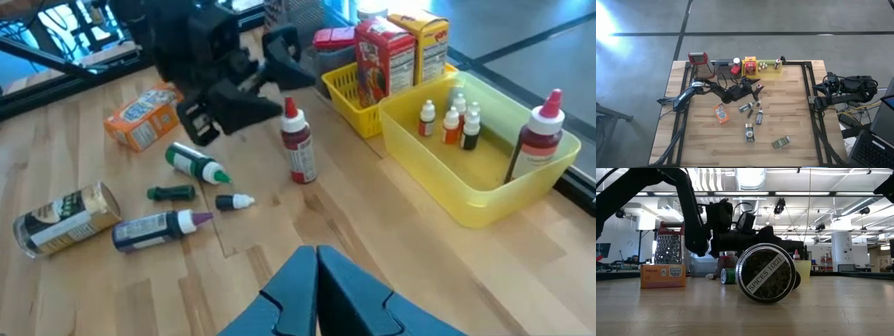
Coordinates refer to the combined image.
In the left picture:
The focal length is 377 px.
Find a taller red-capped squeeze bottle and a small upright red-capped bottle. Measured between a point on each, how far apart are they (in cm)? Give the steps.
Taller red-capped squeeze bottle: pixel (541, 133), depth ≈ 34.8 cm
Small upright red-capped bottle: pixel (295, 141), depth ≈ 43.1 cm
Offset in the image plane ≈ 22.8 cm
Depth offset = 43.1 - 34.8 = 8.3 cm
Distance = √(offset in the image plane² + depth offset²) = √(22.8² + 8.3²) = 24.3 cm
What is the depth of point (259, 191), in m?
0.49
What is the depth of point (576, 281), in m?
0.33
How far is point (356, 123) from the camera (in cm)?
50.2
